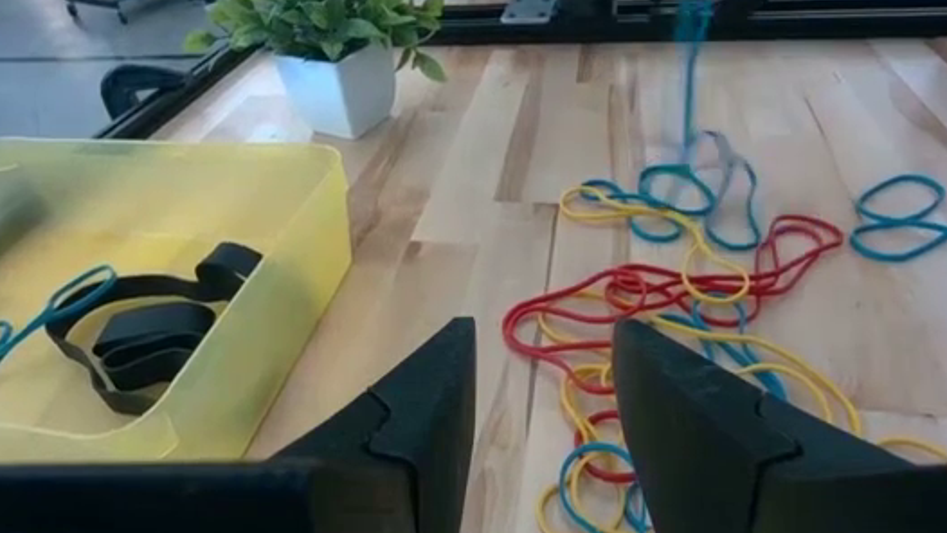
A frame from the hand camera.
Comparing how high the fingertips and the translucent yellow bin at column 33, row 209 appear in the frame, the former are lower.
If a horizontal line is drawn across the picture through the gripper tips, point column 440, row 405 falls below it.
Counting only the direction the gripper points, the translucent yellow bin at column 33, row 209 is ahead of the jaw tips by 27.0 cm.
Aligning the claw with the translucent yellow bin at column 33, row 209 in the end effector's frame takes 31.7 cm to the left and 5.6 cm down.
